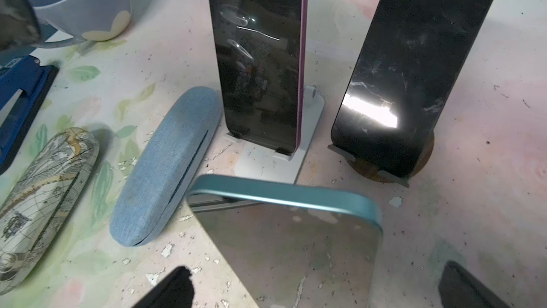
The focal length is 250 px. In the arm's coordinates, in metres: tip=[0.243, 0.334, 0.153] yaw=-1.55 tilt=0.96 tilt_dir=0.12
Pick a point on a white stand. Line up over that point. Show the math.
White stand: pixel (262, 164)
Where the gripper would land: (315, 277)
Error right in the picture ~ -0.069 m
Error up in the picture ~ 0.096 m
Picture right, in the arm's axes = (cos(yaw), sin(yaw)) = (cos(-1.55), sin(-1.55)) = (0.021, -1.000)
Picture up, in the arm's axes = (-sin(yaw), cos(yaw)) = (1.000, 0.021)
Move = error right * picture right + error up * picture up = -0.069 * (0.021, -1.000) + 0.096 * (1.000, 0.021) = (0.095, 0.071) m
Target = tip + move = (0.243, 0.334) + (0.095, 0.071) = (0.338, 0.405) m
Length of the move = sqrt(0.095**2 + 0.071**2) = 0.119 m
Already lined up (within 0.02 m)? 0.119 >= 0.02, so no
